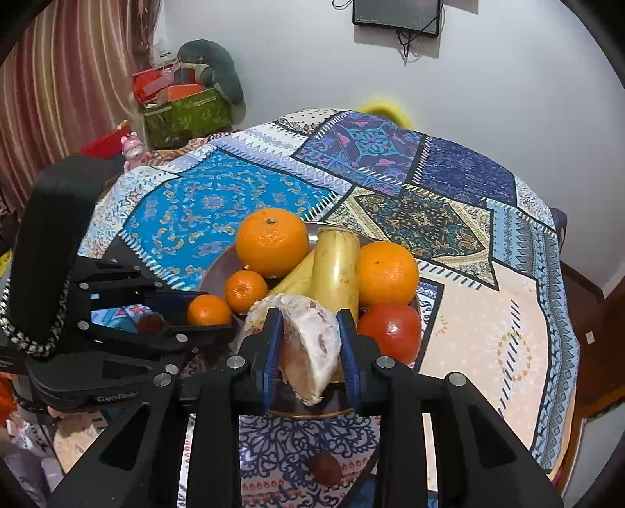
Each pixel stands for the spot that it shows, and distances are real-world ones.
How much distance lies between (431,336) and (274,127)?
46.0 centimetres

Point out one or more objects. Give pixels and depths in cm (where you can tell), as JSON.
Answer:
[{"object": "plate", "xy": [219, 270], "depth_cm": 22.6}, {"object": "dark small fruit", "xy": [325, 468]}, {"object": "patterned tablecloth", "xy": [469, 352], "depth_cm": 17.5}, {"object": "pomelo segment", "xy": [309, 344], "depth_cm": 10.3}, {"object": "tomato", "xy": [391, 332], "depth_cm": 14.2}]

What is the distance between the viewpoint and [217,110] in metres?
1.276

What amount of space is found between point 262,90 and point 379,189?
4.273ft

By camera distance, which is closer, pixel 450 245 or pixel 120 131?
pixel 450 245

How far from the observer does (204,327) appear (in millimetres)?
147

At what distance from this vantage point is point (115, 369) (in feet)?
0.255

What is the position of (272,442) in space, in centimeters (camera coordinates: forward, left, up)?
(13.5, 2.3, -13.1)

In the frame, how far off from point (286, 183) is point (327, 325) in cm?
30.3

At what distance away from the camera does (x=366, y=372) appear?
0.075m

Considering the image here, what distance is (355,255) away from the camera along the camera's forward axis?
0.169 meters

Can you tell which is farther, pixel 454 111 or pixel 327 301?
pixel 454 111

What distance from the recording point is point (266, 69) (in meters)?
1.090

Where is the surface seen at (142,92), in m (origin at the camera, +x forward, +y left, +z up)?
(0.986, 1.024, 1.048)

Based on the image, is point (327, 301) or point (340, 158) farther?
point (340, 158)

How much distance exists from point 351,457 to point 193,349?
0.134m

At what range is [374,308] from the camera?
0.528 ft

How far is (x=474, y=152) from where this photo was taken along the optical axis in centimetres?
39.4
